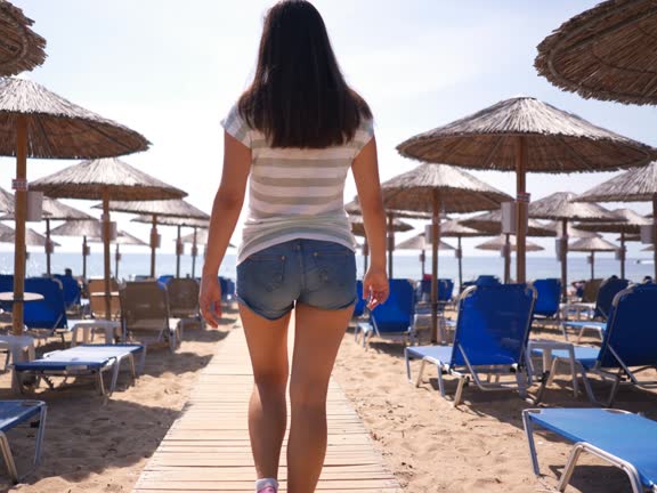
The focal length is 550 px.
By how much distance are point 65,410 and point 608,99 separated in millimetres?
4587

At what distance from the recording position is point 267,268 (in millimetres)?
1635

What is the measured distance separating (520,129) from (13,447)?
488cm

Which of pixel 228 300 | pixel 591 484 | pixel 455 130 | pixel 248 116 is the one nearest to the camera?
pixel 248 116

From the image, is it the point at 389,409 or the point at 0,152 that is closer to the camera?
the point at 389,409

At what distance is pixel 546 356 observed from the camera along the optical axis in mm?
4928

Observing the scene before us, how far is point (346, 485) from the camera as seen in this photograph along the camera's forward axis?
2478 millimetres

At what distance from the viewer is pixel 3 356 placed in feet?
21.5

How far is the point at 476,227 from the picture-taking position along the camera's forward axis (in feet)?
55.9

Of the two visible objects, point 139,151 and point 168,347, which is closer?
point 139,151

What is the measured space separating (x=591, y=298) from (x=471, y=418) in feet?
32.4

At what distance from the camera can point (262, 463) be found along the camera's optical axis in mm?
1744

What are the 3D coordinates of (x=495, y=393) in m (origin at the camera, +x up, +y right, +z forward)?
(-1.34, 1.52, 5.14)

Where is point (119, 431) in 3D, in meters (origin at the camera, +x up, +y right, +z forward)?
(-1.24, -1.40, 3.59)

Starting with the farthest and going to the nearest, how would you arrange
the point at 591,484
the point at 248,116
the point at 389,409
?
1. the point at 389,409
2. the point at 591,484
3. the point at 248,116

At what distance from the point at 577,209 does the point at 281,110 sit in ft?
41.8

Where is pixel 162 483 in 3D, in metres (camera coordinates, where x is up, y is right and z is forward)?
(-1.06, -0.74, 2.42)

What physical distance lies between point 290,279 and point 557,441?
275 cm

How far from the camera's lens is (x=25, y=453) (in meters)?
3.02

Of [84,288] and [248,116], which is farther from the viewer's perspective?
[84,288]

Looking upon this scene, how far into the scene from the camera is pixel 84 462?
116 inches

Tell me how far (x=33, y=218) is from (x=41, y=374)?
1.41 m

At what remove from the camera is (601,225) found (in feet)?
59.9
